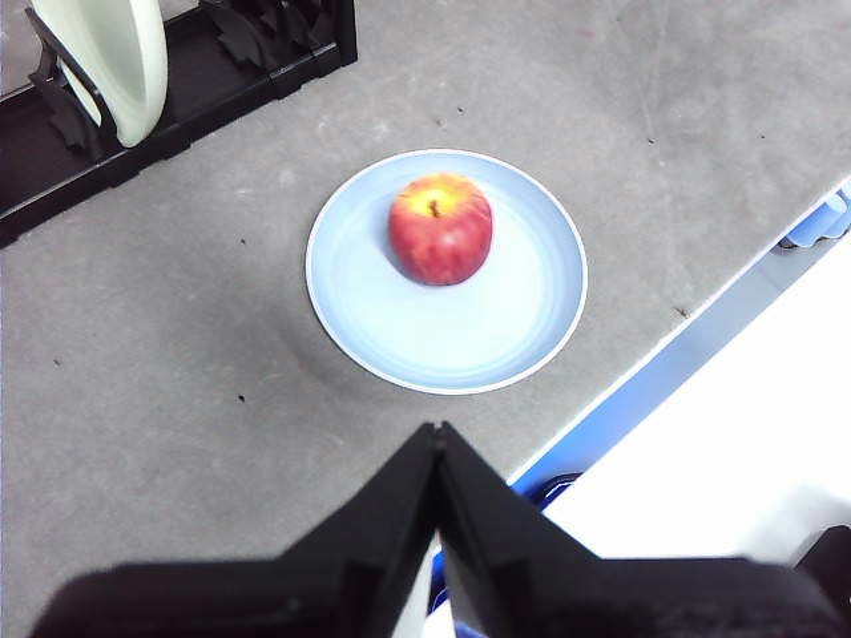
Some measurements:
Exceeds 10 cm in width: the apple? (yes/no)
no
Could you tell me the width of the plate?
about 19.8 cm
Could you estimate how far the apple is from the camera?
about 41.1 cm
